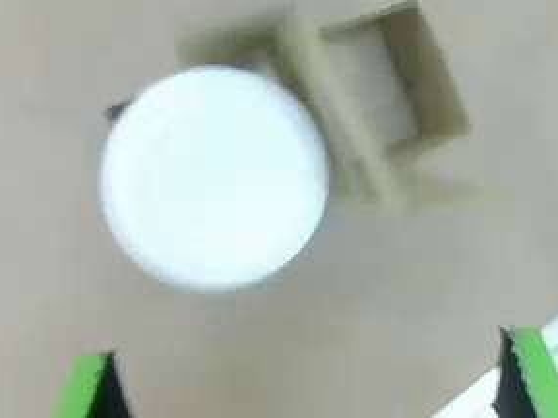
Prompt: what is distance of point (531, 192) to the camera
(in cm) Number only.
Response: 47.8

Prompt: Who is nearer to the camera, point (210, 231) or point (351, 329)?
Response: point (210, 231)

Prompt: If I drew a straight line from point (66, 192) to point (458, 293), how long would it be in cm? Number only.
Response: 27.3

Prompt: Find the depth of point (30, 353). (in cm) Number only.
Response: 44.3

Prompt: How far does point (66, 192) lie from the point of view of this shot in cm? Number only.
Response: 44.0

Prompt: Tell me the distance between the camera and point (214, 316). (in cm) Number only.
Response: 45.6

